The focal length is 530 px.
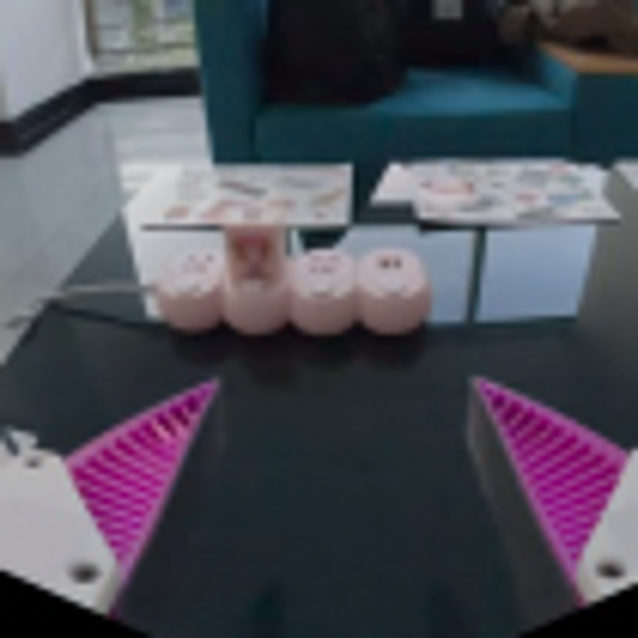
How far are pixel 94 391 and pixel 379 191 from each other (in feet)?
1.179

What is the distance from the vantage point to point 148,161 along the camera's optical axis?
2054 millimetres

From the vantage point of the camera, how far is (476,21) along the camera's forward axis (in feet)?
3.565

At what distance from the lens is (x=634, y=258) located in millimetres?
418

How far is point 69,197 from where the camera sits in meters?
1.798

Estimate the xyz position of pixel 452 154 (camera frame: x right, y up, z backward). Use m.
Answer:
(0.241, 0.286, -0.897)

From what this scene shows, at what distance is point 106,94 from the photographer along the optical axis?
9.155ft

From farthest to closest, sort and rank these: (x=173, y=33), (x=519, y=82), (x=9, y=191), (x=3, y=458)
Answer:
(x=173, y=33), (x=9, y=191), (x=519, y=82), (x=3, y=458)

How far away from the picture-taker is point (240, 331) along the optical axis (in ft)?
1.237

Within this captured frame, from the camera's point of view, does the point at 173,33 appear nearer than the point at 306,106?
No

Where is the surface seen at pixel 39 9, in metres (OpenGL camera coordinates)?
(-1.524, 1.525, -2.172)

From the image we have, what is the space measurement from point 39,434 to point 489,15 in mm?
1262

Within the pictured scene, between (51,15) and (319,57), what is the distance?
2.337 m

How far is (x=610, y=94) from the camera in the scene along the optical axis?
79.7 centimetres

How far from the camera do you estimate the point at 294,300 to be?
1.202 ft

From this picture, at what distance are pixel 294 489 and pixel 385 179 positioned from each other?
0.395m

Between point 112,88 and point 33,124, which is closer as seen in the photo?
point 33,124

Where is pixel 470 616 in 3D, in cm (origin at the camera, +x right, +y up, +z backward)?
(6.5, -14.3, -20.7)

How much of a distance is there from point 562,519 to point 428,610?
0.154 metres

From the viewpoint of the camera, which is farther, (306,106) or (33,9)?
(33,9)

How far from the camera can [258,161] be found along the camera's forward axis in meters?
0.960

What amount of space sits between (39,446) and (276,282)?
19.7 centimetres

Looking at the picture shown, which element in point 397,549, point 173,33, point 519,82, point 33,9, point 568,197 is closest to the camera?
point 397,549
